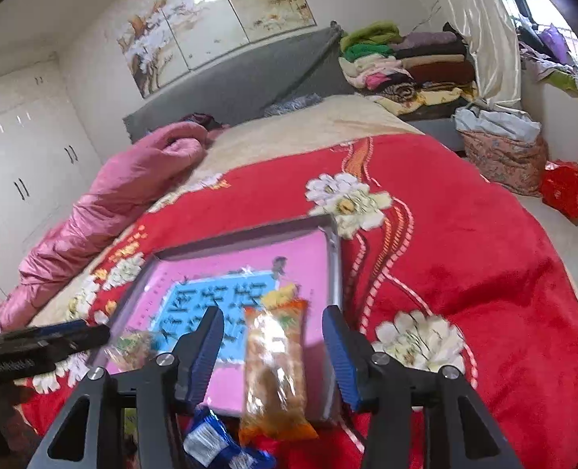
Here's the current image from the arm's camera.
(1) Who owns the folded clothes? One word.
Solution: Unknown
(2) How far from the camera would you say the spot near (218, 445) is?
Solution: 11 centimetres
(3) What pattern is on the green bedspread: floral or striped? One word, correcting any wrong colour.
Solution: Red
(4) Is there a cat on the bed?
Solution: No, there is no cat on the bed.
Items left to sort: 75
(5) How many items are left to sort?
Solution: There are 75 items left to sort.
(6) Point (431, 94) nearer to the lens than point (203, 109)?
Solution: Yes
(7) Which is the more distant of point (266, 411) and point (409, 265)?
Solution: Point (409, 265)
